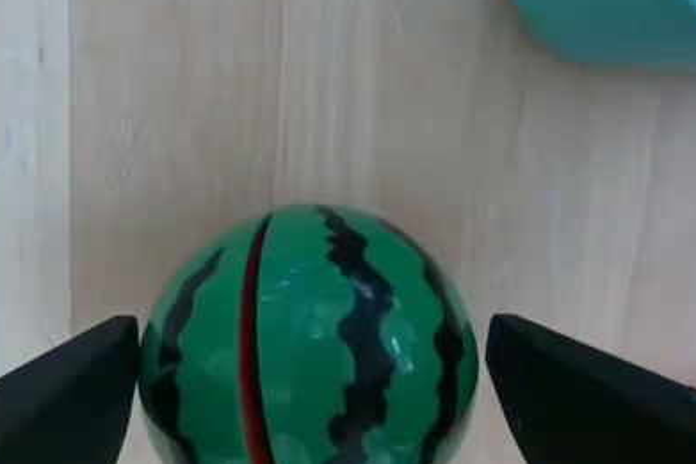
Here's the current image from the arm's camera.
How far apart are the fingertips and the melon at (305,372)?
About 0.9 in
